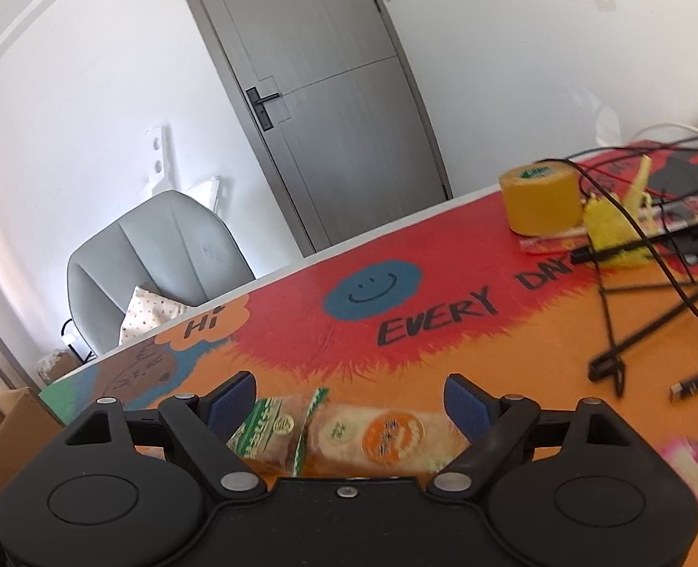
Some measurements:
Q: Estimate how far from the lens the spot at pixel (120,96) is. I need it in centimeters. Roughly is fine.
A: 144 cm
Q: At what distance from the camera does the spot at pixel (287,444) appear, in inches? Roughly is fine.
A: 7 in
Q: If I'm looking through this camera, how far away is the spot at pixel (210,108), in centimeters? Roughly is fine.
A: 157 cm
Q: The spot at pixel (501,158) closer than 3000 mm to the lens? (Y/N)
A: Y
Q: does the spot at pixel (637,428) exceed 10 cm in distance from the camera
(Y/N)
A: Y
